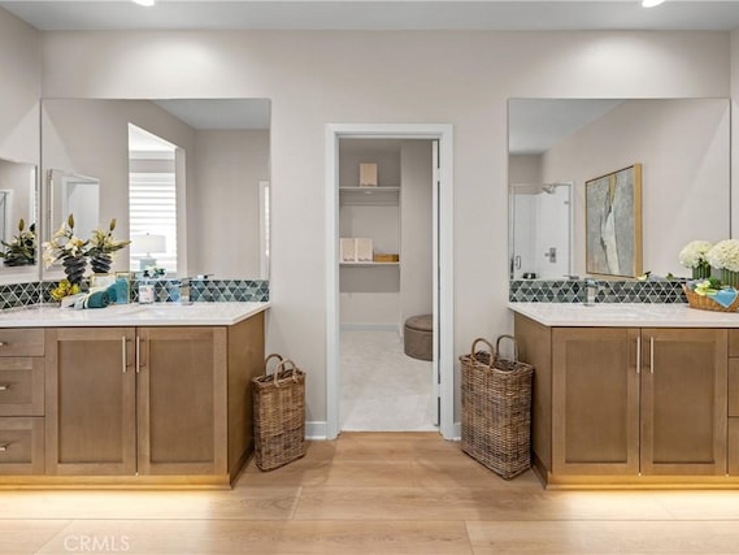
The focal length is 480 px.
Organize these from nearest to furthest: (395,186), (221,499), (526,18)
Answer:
(221,499) < (526,18) < (395,186)

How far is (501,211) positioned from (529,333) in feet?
2.58

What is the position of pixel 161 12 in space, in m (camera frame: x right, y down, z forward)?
(-1.16, -1.48, 2.70)

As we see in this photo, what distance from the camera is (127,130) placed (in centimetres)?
297

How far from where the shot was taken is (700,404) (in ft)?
7.24

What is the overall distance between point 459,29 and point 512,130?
689 millimetres

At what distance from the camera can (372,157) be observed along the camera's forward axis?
6218mm

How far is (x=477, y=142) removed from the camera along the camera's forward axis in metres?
2.91

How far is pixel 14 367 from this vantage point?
2.32 meters

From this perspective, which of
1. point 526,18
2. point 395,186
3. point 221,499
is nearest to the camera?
point 221,499

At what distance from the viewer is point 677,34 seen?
110 inches

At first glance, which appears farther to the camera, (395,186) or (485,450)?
(395,186)

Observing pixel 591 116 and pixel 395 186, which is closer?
pixel 591 116

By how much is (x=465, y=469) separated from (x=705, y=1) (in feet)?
9.32

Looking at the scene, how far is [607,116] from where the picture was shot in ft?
9.47

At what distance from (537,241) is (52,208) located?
9.71 feet

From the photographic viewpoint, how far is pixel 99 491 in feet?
7.72

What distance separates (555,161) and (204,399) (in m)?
2.41

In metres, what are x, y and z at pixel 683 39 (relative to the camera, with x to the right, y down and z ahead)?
(1.90, -1.44, 2.81)

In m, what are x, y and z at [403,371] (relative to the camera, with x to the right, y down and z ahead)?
(0.33, 0.89, 4.53)

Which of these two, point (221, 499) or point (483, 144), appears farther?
point (483, 144)

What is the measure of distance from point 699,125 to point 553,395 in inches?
77.8

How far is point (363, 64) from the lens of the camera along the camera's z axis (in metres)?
2.91
